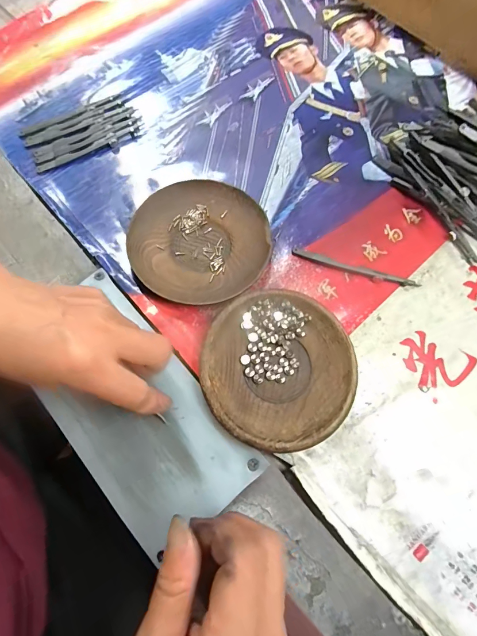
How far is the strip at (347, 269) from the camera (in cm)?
28.9
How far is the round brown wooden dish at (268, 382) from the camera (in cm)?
25.4
